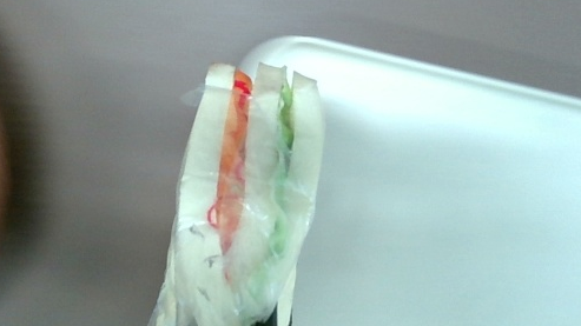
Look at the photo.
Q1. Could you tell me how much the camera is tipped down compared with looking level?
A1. 77°

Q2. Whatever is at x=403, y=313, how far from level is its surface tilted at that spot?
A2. 0°

